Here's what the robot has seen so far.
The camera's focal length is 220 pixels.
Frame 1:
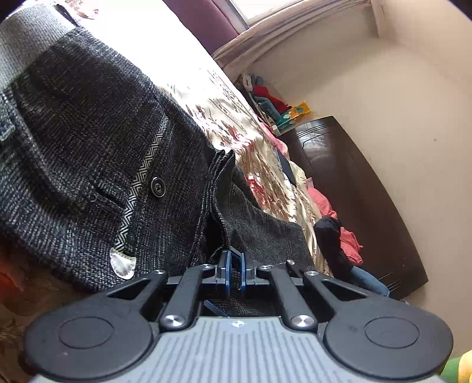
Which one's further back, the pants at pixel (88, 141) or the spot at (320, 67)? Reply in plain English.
The spot at (320, 67) is the farther one.

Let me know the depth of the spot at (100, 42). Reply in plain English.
About 0.091 metres from the camera.

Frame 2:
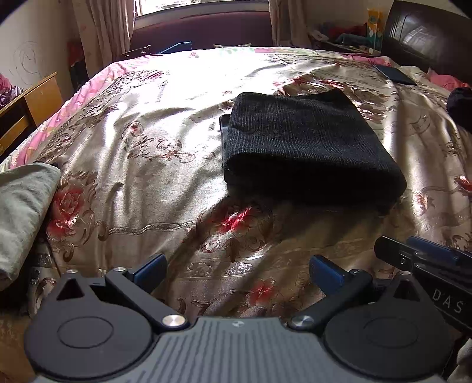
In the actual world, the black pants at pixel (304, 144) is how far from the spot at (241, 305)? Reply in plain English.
That's roughly 0.192 metres.

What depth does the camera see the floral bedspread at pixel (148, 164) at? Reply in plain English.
That's 0.278 metres.

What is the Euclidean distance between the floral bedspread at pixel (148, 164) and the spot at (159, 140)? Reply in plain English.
roughly 0.057 metres

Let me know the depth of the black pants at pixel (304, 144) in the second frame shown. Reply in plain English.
0.249 metres, roughly.

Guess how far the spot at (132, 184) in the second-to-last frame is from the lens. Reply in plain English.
Estimated at 0.128 metres.

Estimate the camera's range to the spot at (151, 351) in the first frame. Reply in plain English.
0.047 metres or so.

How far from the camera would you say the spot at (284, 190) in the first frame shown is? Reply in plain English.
I'd estimate 0.789 metres.

